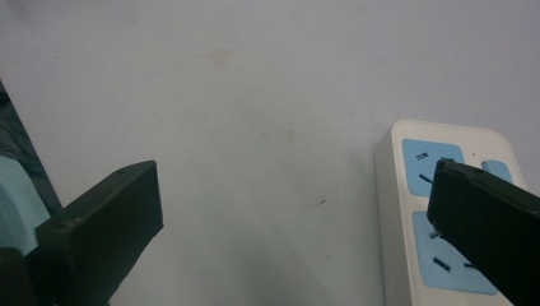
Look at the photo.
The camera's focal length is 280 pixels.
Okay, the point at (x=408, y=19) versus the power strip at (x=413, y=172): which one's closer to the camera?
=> power strip at (x=413, y=172)
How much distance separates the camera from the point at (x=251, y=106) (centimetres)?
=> 20
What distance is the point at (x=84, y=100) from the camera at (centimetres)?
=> 19
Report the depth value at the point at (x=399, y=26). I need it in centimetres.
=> 25
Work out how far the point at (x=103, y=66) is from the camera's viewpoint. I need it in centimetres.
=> 21
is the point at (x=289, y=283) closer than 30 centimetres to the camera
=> yes
